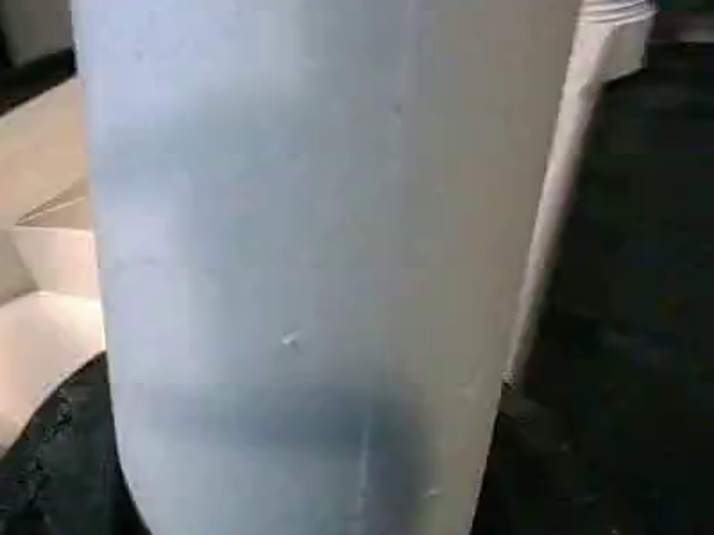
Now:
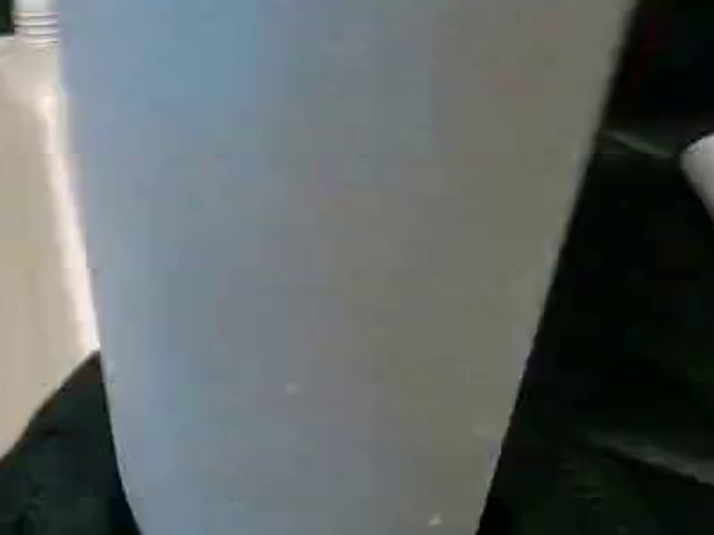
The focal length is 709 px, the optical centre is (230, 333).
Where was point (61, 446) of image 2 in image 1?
on the gripper
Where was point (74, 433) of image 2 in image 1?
on the gripper
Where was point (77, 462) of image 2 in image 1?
on the gripper
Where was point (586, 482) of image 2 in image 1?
on the gripper
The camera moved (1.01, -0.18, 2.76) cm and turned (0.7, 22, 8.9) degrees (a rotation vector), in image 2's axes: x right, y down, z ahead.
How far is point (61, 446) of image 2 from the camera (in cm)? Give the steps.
Same point in image 1: it moves with the camera, so can't triangulate
Estimated depth ≈ 6.9 cm
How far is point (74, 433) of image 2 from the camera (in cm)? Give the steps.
Same point in image 1: it moves with the camera, so can't triangulate
Estimated depth ≈ 7.1 cm
